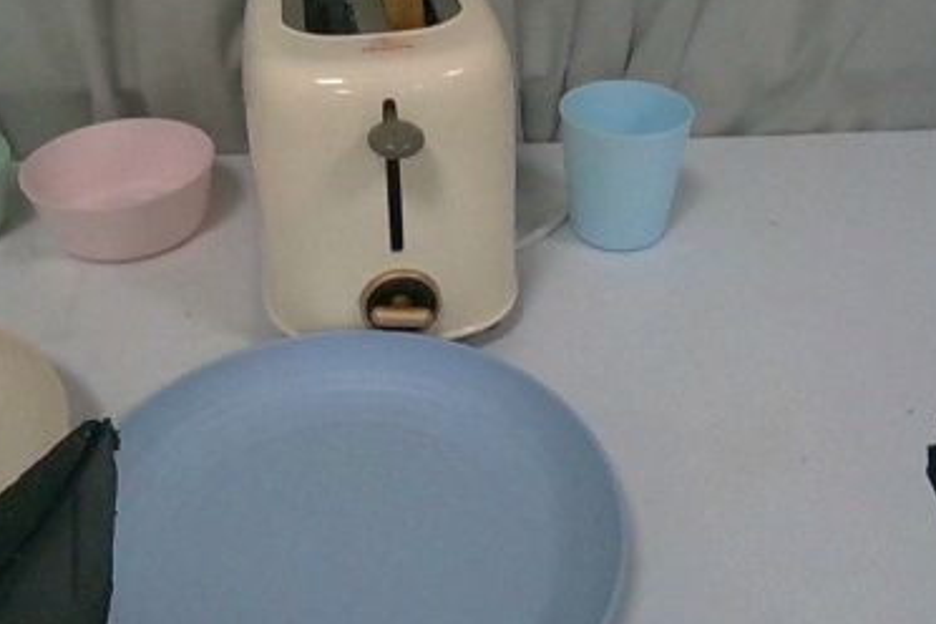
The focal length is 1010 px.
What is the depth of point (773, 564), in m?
0.406
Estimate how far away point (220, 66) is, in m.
0.666
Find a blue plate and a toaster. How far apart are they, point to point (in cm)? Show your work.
Blue plate: pixel (371, 552), depth: about 40.9 cm
Toaster: pixel (378, 124), depth: about 44.8 cm
Offset across the image: about 17.8 cm
Depth offset = 44.8 - 40.9 = 3.9 cm
Straight-line distance = sqrt(offset across the image^2 + depth offset^2) = sqrt(17.8^2 + 3.9^2) = 18.2 cm
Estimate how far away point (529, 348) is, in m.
0.530
